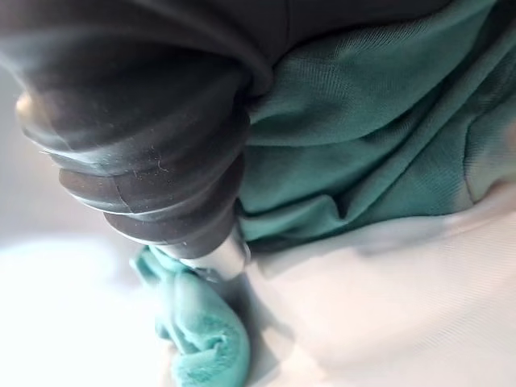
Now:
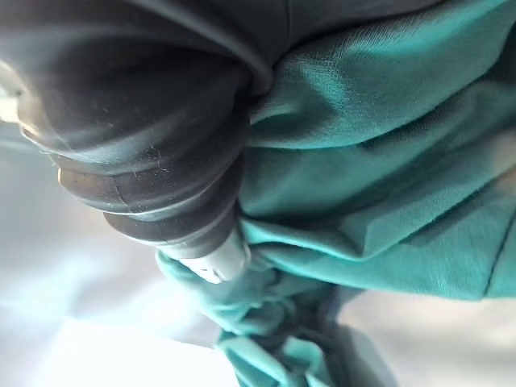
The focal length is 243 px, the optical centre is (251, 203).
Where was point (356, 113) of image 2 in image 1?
moved
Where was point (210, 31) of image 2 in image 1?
on the gripper
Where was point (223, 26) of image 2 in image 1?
on the gripper
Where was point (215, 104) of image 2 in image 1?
on the gripper
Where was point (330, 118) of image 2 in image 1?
on the gripper
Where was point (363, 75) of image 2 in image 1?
moved
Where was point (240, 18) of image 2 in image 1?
on the gripper
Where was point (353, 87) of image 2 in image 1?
moved
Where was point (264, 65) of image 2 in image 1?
on the gripper
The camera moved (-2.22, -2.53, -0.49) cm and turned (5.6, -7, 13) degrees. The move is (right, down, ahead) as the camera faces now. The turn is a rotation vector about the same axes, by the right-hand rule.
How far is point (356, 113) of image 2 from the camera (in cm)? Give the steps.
Same point in image 1: it moved, so can't triangulate
Depth by eye ≈ 6.6 cm
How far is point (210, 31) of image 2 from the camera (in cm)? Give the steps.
Same point in image 1: it moves with the camera, so can't triangulate
Depth by eye ≈ 6.1 cm
